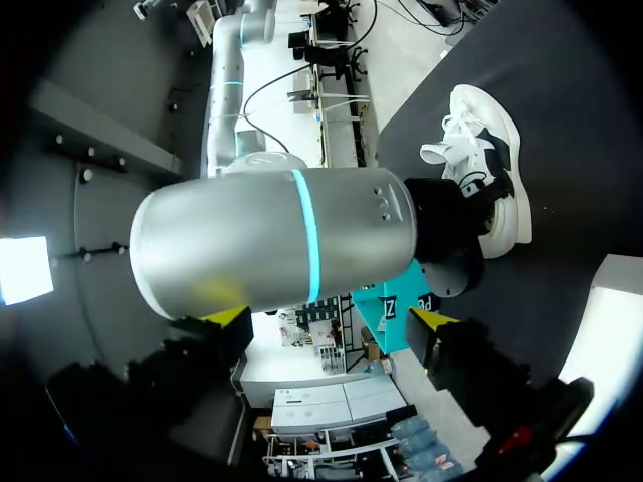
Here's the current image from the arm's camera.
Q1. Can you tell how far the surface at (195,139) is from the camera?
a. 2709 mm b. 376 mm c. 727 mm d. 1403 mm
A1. a

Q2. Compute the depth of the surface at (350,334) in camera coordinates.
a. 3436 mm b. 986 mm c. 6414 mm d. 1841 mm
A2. a

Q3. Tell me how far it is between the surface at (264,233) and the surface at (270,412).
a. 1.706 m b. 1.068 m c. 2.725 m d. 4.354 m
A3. d

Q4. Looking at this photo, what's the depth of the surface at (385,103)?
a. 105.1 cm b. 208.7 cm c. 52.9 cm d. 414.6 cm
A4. b

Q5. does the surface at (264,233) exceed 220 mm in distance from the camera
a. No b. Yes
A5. a

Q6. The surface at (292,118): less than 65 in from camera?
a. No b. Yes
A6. a

